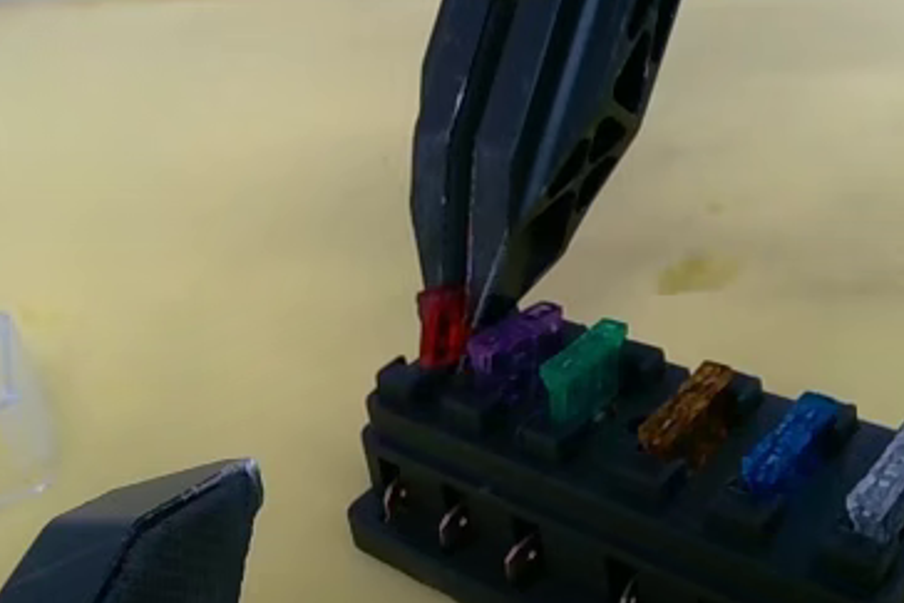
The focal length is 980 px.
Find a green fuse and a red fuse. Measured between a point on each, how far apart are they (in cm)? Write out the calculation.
Green fuse: pixel (579, 375), depth: about 15.2 cm
Red fuse: pixel (440, 303), depth: about 16.6 cm
Difference in the image plane: about 2.6 cm
Depth difference = 16.6 - 15.2 = 1.4 cm
Total distance = sqrt(difference in the image plane^2 + depth difference^2) = sqrt(2.6^2 + 1.4^2) = 3.0 cm
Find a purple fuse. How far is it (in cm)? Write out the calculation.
Pixel: (507, 353)
Edges: (478, 376), (563, 334)
Apparent span = sqrt((563 - 478)^2 + (376 - 334)^2) = 95 px
Physical span: about 1.6 cm
Depth = focal length * physical span / apparent span = 980 * 1.6 / 95 = 16.5 cm
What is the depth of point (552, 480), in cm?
14.8
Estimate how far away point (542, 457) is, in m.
0.151
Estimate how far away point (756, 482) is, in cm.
13.7
